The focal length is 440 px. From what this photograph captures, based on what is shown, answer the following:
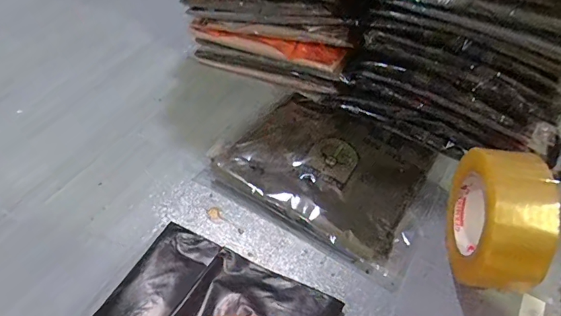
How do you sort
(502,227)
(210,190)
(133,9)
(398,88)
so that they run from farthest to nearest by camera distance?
(133,9) → (398,88) → (210,190) → (502,227)

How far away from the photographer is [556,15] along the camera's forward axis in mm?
427

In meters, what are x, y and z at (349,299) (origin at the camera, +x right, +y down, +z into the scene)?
(0.067, 0.136, 0.424)

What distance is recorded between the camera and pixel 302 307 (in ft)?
1.315

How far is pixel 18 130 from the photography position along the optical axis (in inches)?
21.62

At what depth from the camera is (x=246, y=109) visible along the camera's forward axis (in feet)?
2.017

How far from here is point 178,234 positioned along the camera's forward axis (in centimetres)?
45.0

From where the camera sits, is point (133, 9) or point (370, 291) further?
point (133, 9)

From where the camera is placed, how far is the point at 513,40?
45.6 centimetres

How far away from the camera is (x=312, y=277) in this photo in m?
0.439

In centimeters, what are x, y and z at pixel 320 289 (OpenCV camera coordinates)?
(3.9, 12.9, 43.0)

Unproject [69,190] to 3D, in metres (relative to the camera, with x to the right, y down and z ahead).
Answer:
(-0.236, 0.036, 0.488)

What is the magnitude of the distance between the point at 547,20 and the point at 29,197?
1.856 feet

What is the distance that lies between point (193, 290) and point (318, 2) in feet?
1.183

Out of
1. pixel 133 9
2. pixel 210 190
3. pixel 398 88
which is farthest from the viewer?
pixel 133 9

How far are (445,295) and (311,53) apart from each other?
0.339 metres

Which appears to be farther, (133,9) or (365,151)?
(133,9)

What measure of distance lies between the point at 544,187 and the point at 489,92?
0.176 m

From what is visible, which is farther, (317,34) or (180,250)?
(317,34)

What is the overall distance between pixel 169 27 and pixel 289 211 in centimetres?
76.1

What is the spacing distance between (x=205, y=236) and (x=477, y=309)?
0.908 ft

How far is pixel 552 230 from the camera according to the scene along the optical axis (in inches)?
14.21

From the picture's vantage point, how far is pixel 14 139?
0.542 metres
